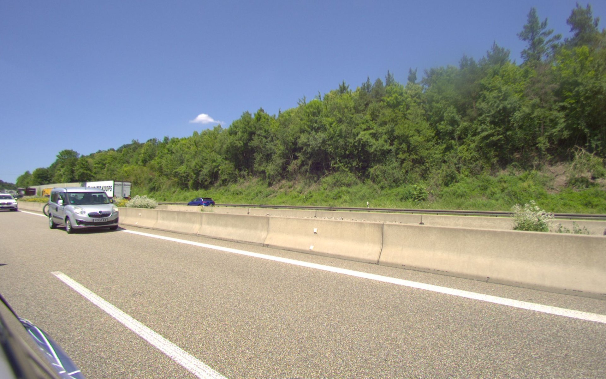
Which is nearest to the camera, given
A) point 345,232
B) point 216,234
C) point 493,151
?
point 345,232

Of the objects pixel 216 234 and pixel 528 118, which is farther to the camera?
pixel 528 118

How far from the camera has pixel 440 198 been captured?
30772mm

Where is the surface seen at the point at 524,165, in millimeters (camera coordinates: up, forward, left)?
(2114, 29523, -21199)

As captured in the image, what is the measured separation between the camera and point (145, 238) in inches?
432

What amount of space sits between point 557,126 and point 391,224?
29.3 metres

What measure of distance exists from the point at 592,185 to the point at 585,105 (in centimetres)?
756

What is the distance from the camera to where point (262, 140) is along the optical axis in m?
52.1

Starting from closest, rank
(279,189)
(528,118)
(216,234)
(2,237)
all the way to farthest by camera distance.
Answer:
(216,234), (2,237), (528,118), (279,189)

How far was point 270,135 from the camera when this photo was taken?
2116 inches

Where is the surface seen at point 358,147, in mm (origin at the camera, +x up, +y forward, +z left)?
(4841, 38013, -7293)

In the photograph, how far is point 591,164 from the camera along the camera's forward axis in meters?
24.1

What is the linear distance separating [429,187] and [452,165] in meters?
3.07

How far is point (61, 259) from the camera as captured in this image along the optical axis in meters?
7.38

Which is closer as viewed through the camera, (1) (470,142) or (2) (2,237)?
(2) (2,237)

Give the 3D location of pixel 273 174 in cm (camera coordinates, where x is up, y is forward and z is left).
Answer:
(211, 5063, 395)

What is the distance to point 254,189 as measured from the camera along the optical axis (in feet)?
170

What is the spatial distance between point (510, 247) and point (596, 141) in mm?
29582

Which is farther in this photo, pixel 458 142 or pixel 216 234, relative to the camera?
pixel 458 142

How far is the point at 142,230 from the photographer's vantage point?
13.7 meters

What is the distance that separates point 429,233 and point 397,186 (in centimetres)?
3064

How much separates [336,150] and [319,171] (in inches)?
177

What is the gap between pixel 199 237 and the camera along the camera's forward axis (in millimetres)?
10793
